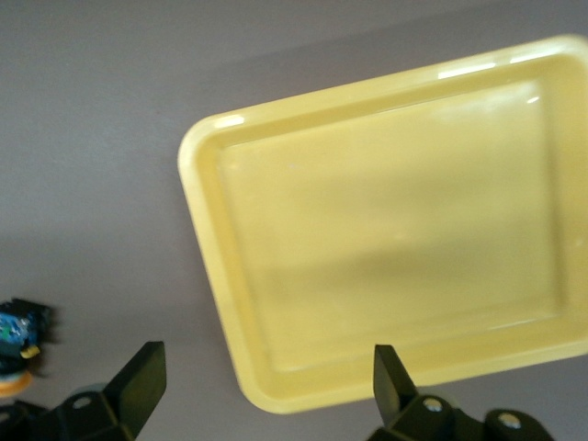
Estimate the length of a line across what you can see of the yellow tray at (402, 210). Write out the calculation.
Physical size ≈ 26.5 cm
Opposite edges: (377, 78), (443, 381)
Size in the image = √((443 − 377)² + (381 − 78)²) = 310 px
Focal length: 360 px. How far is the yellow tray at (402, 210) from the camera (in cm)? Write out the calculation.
Distance from the camera = focal length × physical size / size in the image = 360 × 26.5 / 310 = 30.8 cm
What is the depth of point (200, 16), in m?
0.29
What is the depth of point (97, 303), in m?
0.33
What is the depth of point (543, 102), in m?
0.30
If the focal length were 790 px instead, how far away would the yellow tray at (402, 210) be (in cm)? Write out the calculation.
Distance from the camera = focal length × physical size / size in the image = 790 × 26.5 / 310 = 67.5 cm
